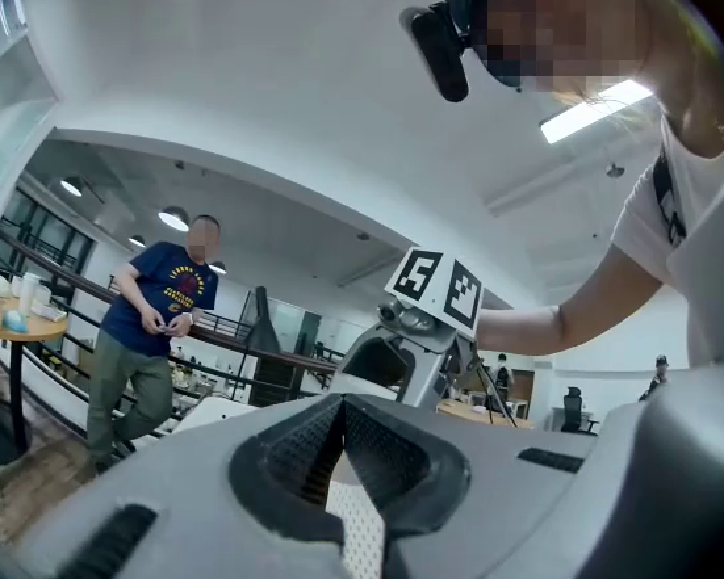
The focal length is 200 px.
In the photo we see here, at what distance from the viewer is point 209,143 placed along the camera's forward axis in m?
1.022

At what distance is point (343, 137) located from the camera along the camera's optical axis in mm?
1610

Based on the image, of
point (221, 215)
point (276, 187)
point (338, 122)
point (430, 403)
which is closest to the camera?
point (430, 403)

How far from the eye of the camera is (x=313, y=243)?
472.4 cm

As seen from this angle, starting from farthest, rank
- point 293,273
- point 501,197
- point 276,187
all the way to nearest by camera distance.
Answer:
point 293,273 > point 501,197 > point 276,187

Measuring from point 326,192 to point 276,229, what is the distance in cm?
342.8

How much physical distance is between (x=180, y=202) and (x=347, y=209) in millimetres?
4764

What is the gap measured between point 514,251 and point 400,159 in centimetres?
249.7

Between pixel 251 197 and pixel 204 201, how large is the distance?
132.6 cm

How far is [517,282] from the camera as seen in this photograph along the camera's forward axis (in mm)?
2792

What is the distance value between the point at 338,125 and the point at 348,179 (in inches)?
26.41

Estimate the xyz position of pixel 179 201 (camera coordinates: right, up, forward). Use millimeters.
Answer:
(-4222, 2166, 3321)

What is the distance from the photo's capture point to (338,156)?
1542 millimetres

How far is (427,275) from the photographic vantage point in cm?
18.4

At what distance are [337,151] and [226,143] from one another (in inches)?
35.85

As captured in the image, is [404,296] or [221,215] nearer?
[404,296]

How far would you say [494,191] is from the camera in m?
2.429

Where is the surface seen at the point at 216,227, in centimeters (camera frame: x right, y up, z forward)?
(-87.2, 38.8, 98.7)

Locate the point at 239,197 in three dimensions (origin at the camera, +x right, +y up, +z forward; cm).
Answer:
(-238.4, 187.8, 331.3)

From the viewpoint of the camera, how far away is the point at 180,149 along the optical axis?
94.1cm

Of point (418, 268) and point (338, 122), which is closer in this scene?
point (418, 268)

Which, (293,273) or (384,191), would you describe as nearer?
(384,191)

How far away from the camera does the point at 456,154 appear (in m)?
2.112
